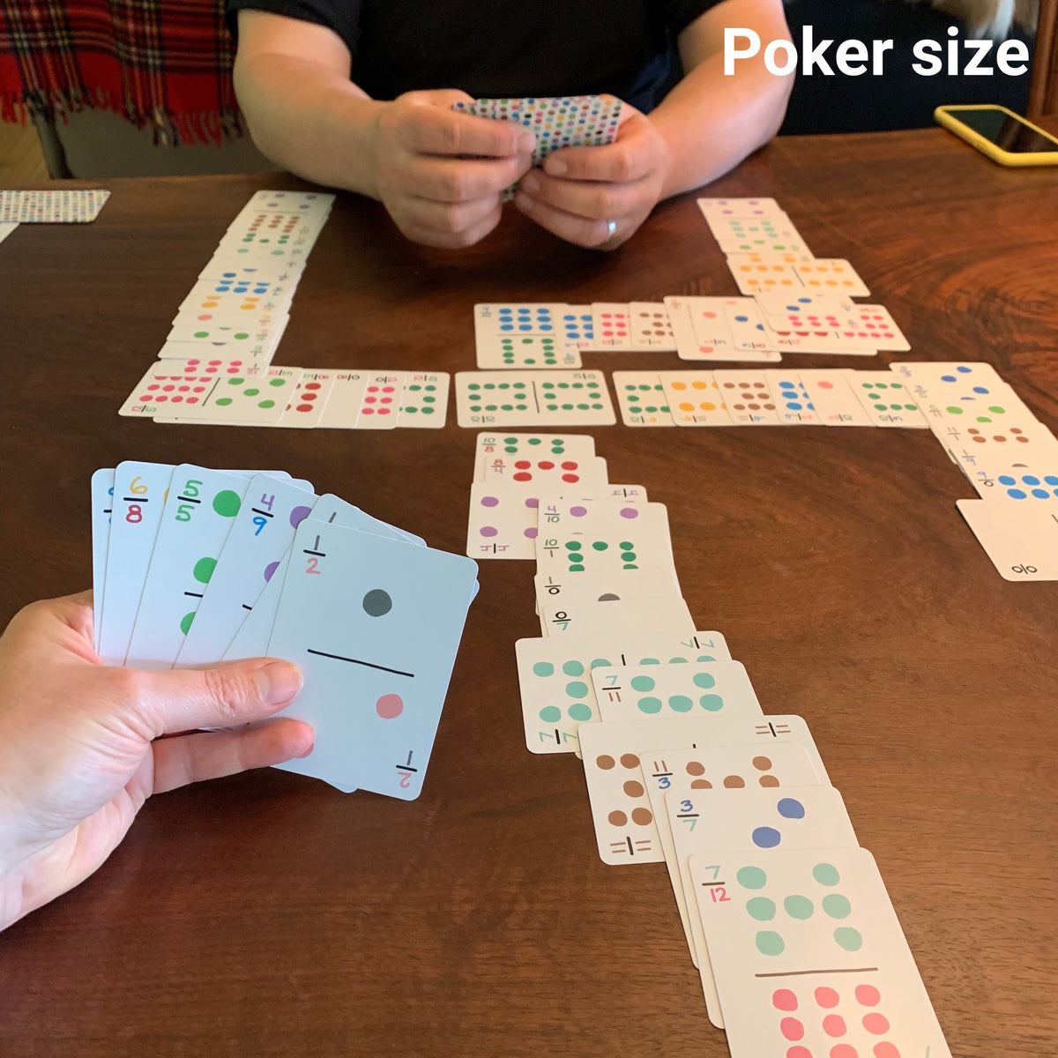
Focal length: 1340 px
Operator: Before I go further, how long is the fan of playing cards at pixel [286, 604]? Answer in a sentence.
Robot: The estimated length of the fan of playing cards at pixel [286, 604] is 15.0 centimeters.
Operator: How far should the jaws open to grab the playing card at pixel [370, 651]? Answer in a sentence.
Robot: Side to side, the width of the playing card at pixel [370, 651] is about 6.9 centimeters.
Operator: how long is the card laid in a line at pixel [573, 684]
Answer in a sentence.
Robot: Lengthwise, the card laid in a line at pixel [573, 684] comes in at around 8.3 centimeters.
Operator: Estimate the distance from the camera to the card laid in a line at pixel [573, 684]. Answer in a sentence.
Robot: Seen from the camera, the card laid in a line at pixel [573, 684] lies at a depth of 52.6 centimeters.
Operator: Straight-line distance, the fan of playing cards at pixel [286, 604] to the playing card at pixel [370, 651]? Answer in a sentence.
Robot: The straight-line distance between the fan of playing cards at pixel [286, 604] and the playing card at pixel [370, 651] is 3.5 centimeters.
